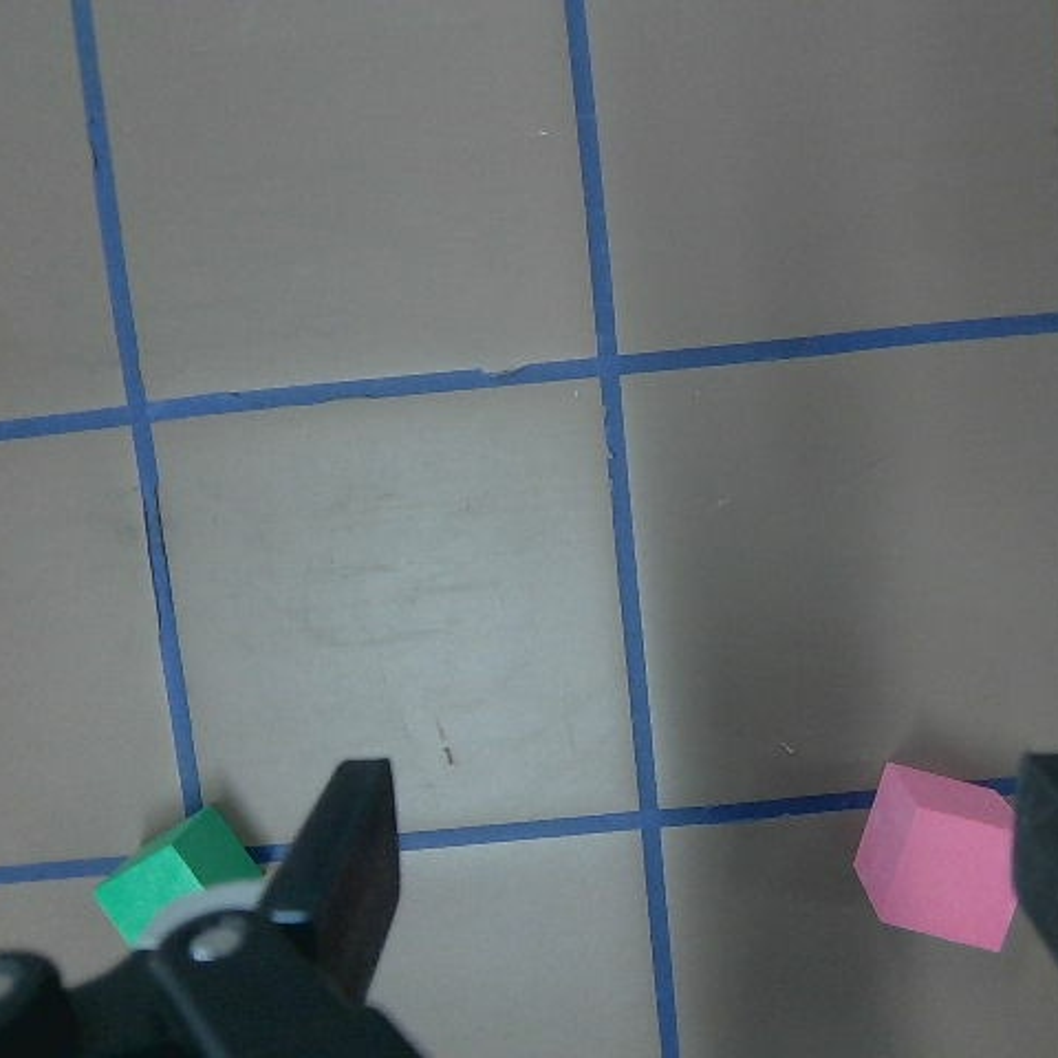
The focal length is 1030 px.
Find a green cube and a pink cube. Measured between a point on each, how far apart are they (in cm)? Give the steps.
Green cube: pixel (173, 873), depth: about 49.4 cm
Pink cube: pixel (937, 856), depth: about 46.9 cm
Offset across the image: about 36.0 cm
Depth offset = 49.4 - 46.9 = 2.5 cm
Total distance = sqrt(offset across the image^2 + depth offset^2) = sqrt(36.0^2 + 2.5^2) = 36.1 cm
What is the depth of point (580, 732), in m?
0.53
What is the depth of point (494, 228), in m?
0.50
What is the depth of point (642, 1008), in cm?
54.8
